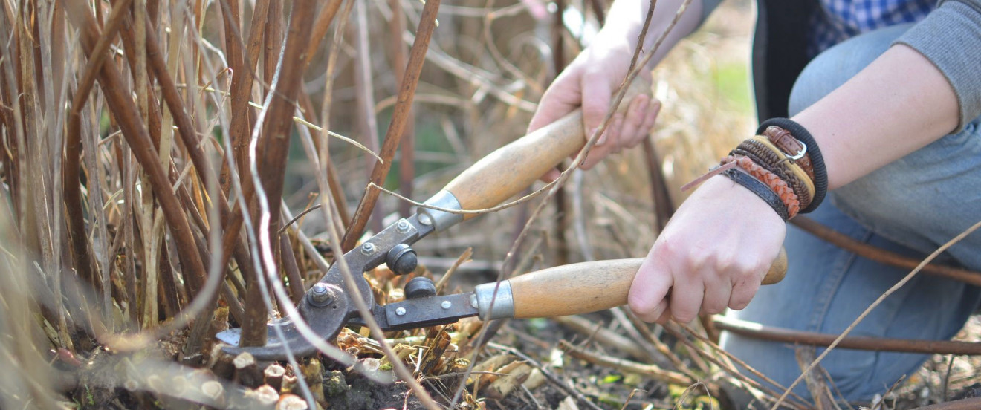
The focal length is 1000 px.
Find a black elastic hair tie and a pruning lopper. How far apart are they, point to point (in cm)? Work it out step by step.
Black elastic hair tie: at (810, 154), depth ≈ 68.6 cm
Pruning lopper: at (449, 309), depth ≈ 66.6 cm
Difference across the image ≈ 26.7 cm
Depth difference = 68.6 - 66.6 = 2.0 cm
Total distance = sqrt(difference across the image^2 + depth difference^2) = sqrt(26.7^2 + 2.0^2) = 26.8 cm
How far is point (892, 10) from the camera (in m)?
0.892
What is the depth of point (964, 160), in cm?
76.8
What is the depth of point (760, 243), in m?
0.657
